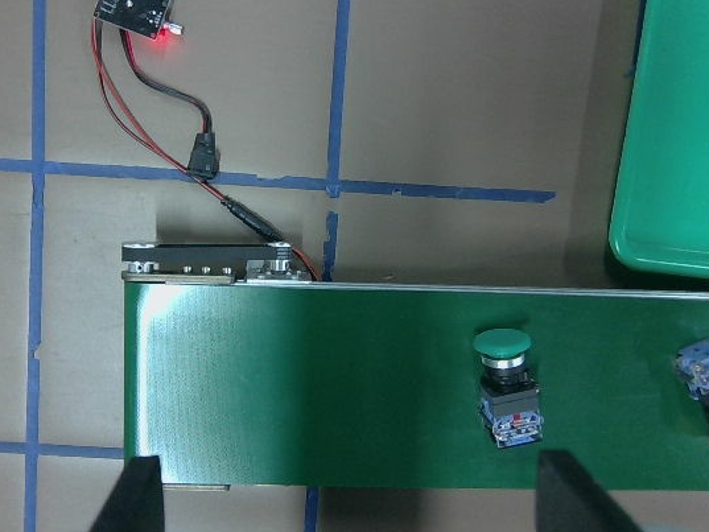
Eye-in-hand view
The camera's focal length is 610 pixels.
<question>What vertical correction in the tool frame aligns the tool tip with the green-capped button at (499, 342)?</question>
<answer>1.6 in down</answer>
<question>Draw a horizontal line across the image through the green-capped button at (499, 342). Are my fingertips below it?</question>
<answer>Yep</answer>
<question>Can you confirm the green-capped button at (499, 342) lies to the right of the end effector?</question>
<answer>Yep</answer>
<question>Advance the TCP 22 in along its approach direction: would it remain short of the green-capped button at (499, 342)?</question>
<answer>Nope</answer>
